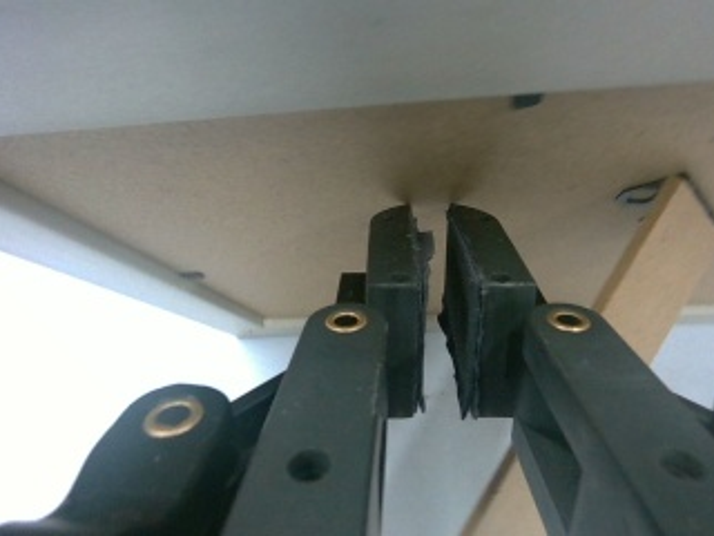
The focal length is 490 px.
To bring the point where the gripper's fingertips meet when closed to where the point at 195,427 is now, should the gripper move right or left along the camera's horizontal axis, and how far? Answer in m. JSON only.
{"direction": "left", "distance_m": 0.034}

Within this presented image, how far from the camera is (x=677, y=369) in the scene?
0.199 metres

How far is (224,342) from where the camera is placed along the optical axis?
0.247 meters

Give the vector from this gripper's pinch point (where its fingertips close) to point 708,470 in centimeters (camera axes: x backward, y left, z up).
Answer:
(6.2, -2.1, -2.5)

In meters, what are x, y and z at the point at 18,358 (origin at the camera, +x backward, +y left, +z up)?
(-0.262, 0.172, -0.046)

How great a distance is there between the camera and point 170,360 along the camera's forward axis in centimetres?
24.6

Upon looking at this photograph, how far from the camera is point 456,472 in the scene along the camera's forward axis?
19.1 centimetres

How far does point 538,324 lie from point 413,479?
0.471 ft

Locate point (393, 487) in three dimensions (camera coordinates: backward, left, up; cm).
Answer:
(-19.1, -1.5, -8.7)

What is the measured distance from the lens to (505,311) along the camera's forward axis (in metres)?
0.078

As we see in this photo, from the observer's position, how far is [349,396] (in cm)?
6.0

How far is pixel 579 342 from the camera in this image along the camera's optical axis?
65mm

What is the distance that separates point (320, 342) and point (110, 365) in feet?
0.712

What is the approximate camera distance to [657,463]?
0.046 meters

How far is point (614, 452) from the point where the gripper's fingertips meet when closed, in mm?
65

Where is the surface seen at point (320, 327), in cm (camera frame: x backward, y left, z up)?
(-7.3, 0.5, -0.9)

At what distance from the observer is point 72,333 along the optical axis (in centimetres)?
26.6

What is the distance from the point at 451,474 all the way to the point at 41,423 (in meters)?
0.190

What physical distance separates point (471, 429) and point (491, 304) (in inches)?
5.52

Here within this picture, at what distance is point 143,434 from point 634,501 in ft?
0.176

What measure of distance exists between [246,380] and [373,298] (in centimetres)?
16.7
